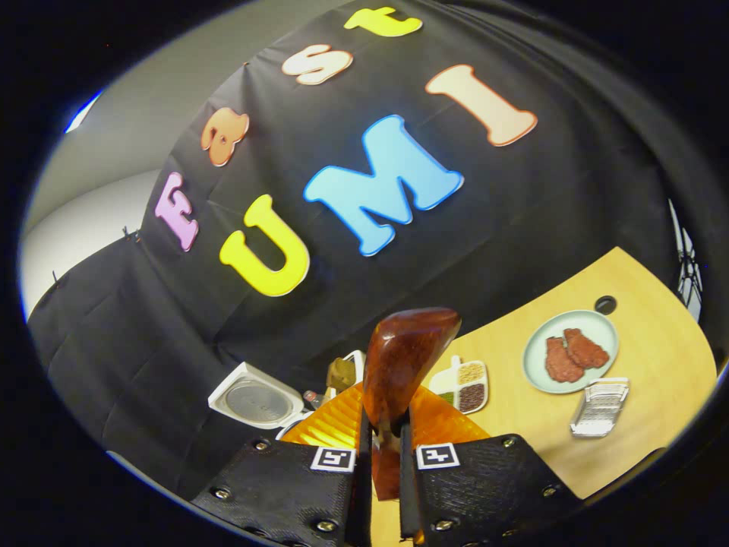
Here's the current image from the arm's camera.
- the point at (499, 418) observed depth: 34.7 cm
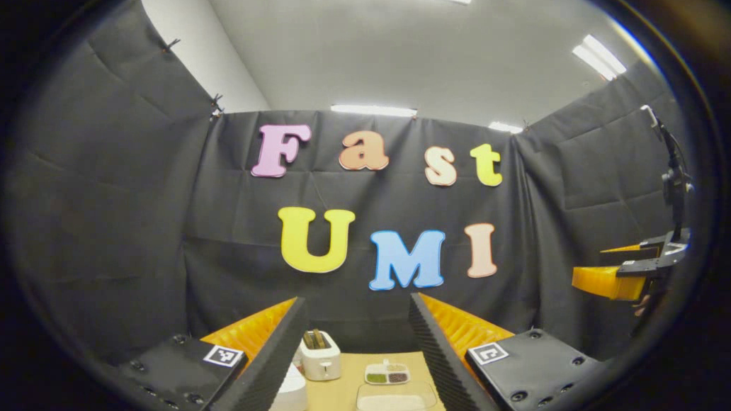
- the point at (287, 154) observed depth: 112.8 cm
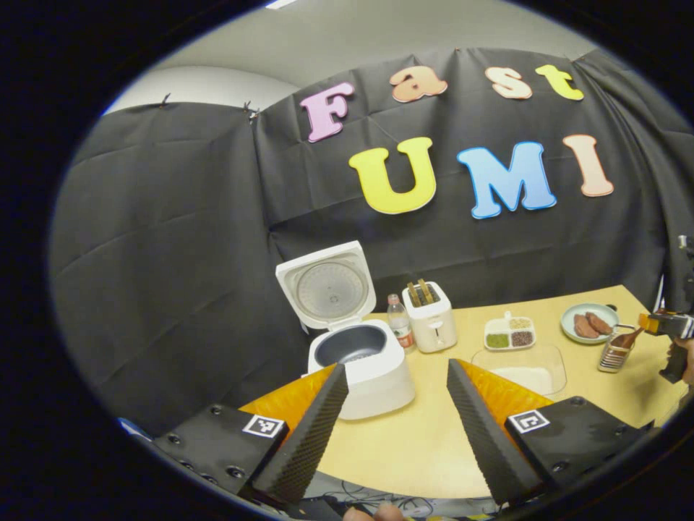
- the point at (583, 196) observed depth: 50.4 cm
